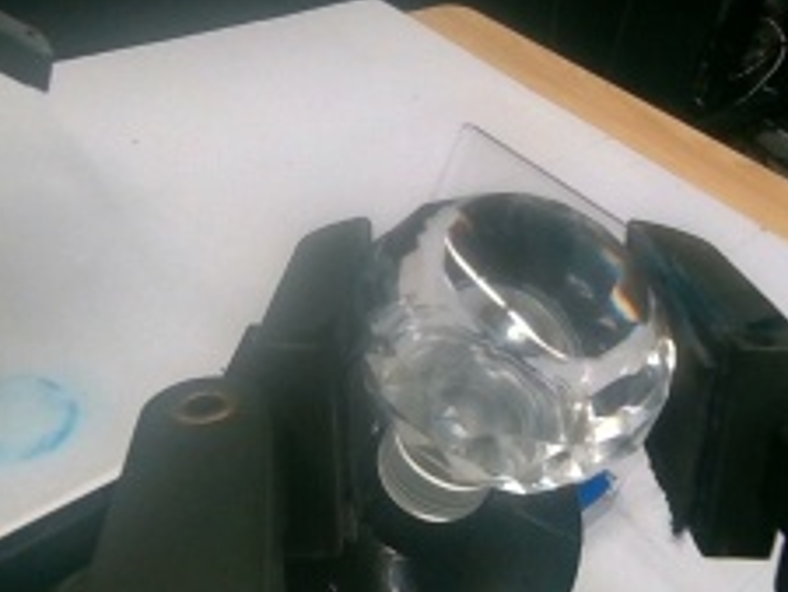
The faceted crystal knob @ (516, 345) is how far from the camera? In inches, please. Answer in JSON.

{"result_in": 3.4}

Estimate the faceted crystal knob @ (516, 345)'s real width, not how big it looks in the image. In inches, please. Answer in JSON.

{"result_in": 1.4}

